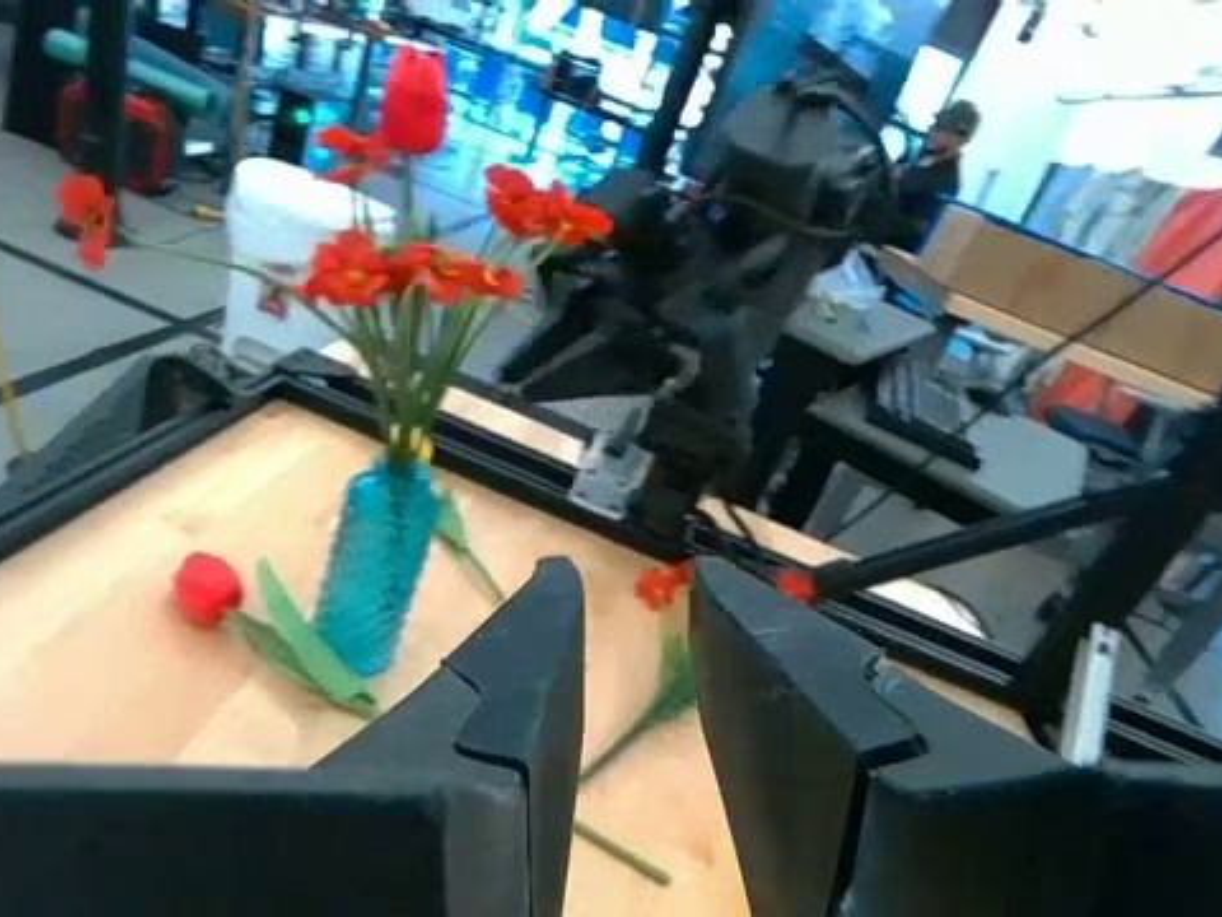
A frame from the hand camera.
The red tulip @ <204, 576> has a depth from the camera of nineteen inches.
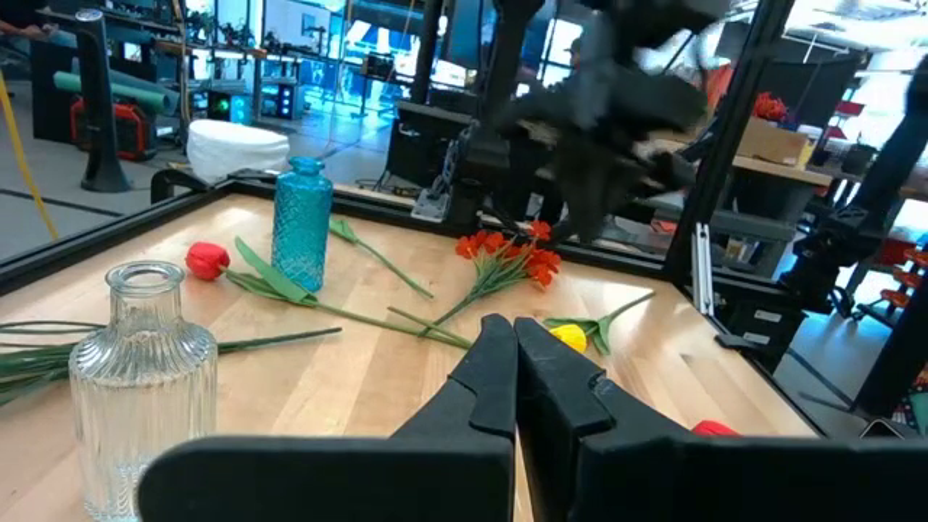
The small leaf @ <287, 289> has a depth from the camera of nineteen inches.
